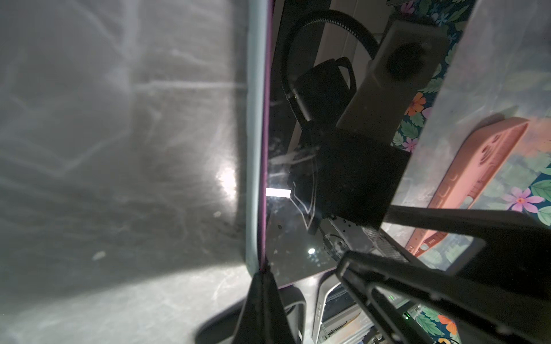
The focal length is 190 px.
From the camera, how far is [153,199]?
6.3 centimetres

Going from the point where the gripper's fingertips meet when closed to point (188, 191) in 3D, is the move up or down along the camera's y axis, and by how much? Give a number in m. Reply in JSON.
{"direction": "up", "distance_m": 0.045}

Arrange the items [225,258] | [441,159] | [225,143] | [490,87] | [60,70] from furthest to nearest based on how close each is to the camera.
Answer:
[441,159]
[490,87]
[225,258]
[225,143]
[60,70]

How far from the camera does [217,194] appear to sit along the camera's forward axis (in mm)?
73

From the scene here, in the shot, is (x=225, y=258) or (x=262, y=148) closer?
(x=262, y=148)

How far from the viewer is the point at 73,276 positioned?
63mm

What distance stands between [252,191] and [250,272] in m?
0.048

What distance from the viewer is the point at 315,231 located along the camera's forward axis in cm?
10.7

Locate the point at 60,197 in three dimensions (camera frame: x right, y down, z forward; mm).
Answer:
(-55, 6, 51)

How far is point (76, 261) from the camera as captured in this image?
0.062 metres

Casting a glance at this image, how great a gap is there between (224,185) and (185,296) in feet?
0.198

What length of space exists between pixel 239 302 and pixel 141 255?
7.3cm

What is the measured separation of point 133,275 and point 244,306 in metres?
0.045

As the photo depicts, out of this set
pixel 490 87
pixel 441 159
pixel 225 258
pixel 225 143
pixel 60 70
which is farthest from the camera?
pixel 441 159

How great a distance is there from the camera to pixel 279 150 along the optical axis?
7.5cm

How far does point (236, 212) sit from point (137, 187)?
37mm

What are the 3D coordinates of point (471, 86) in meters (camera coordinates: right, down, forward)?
(0.125, -0.049, 0.115)

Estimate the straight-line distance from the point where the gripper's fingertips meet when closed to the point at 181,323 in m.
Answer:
0.051

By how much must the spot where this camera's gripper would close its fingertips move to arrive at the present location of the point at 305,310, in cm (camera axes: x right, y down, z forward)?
(3.3, 5.0, 5.7)

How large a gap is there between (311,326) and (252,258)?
177mm

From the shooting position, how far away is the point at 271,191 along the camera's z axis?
3.25 inches

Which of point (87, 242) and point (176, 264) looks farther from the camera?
point (176, 264)

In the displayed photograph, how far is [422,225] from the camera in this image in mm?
106

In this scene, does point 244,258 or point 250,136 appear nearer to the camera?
point 250,136

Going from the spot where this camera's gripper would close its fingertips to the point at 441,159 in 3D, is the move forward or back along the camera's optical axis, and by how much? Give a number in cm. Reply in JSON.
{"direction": "forward", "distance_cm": 5.4}

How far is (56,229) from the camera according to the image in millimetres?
54

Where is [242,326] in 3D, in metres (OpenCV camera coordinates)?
(-0.007, 0.046, 0.062)
